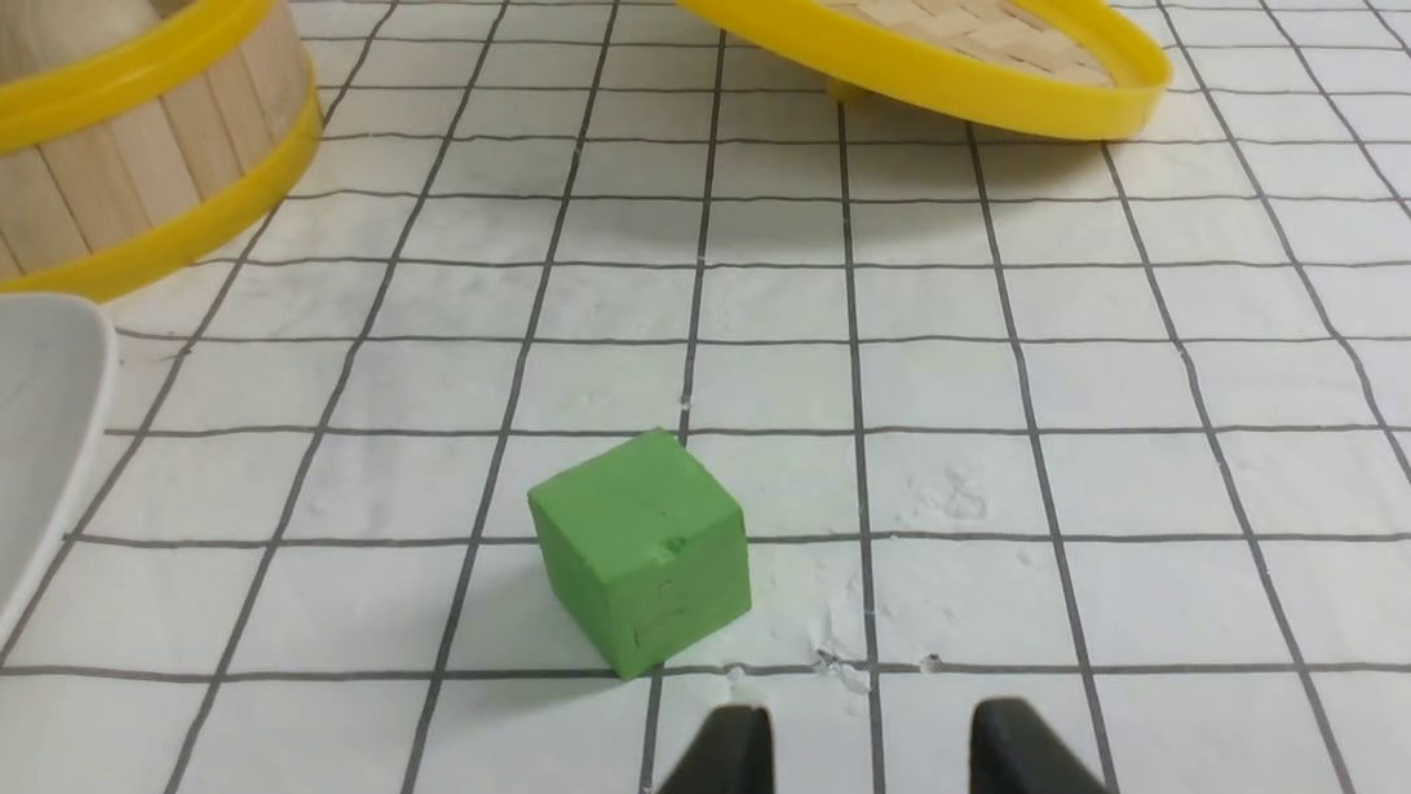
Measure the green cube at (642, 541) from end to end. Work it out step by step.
Real size ≈ 4.7 cm
Edges: (595, 458), (698, 639)
Size in pixels = √((698 − 595)² + (639 − 458)²) = 208 px
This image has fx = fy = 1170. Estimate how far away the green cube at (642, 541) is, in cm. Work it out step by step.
Distance = focal length × real size ÷ size in pixels = 1170 × 4.7 ÷ 208 = 26.4 cm
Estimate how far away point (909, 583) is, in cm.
28.2
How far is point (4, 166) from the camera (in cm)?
32.7
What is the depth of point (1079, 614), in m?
0.28
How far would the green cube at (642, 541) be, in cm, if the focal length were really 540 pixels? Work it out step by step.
Distance = focal length × real size ÷ size in pixels = 540 × 4.7 ÷ 208 = 12.2 cm
